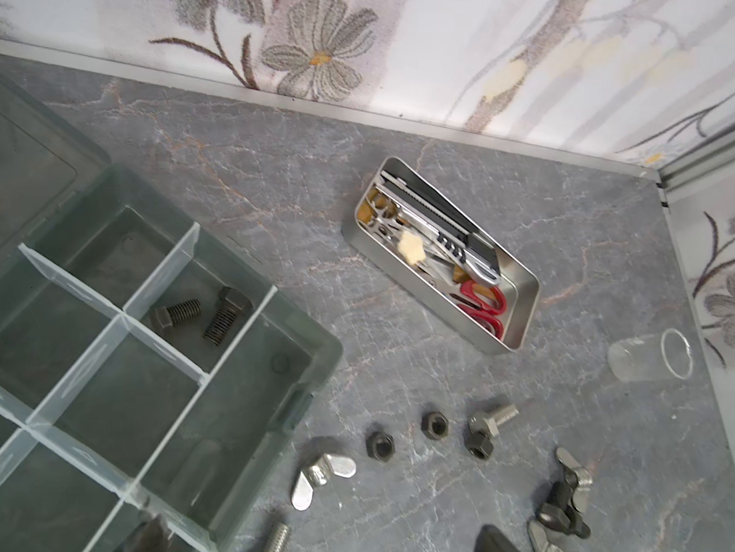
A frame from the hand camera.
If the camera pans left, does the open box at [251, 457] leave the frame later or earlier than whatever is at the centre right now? Later.
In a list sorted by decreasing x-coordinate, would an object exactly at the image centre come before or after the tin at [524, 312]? After.
